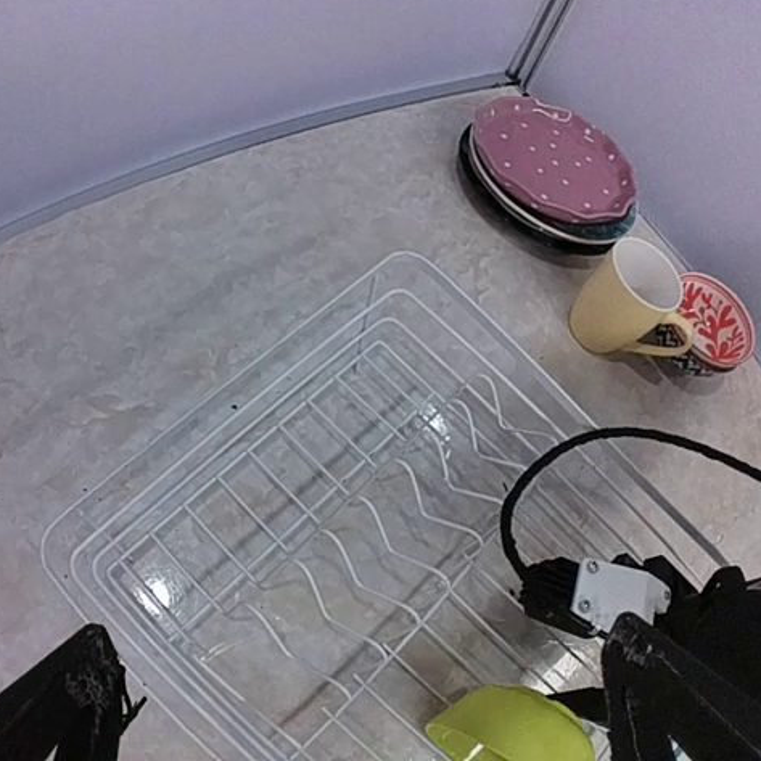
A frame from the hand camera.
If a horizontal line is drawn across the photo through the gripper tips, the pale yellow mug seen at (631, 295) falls above it.
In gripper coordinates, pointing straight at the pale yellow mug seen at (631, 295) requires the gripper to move down.
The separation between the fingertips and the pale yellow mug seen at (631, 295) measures 43 centimeters.
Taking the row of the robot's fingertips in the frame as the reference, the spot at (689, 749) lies below it.
